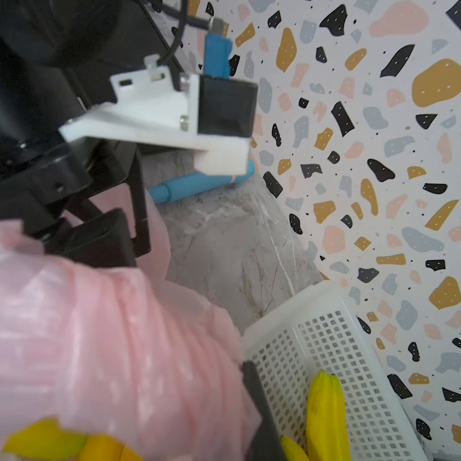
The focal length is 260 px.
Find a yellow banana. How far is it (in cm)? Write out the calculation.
Location: (327, 436)
Edge pixels: (306, 418), (345, 415)
Size in pixels = sqrt((345 - 306)^2 + (418 - 415)^2) = 39 px
True size ≈ 5.8 cm
Depth = focal length * true size / size in pixels = 260 * 5.8 / 39 = 38.7 cm
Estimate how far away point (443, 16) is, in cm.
34.5
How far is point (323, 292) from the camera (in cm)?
38.8
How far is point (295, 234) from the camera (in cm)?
56.9
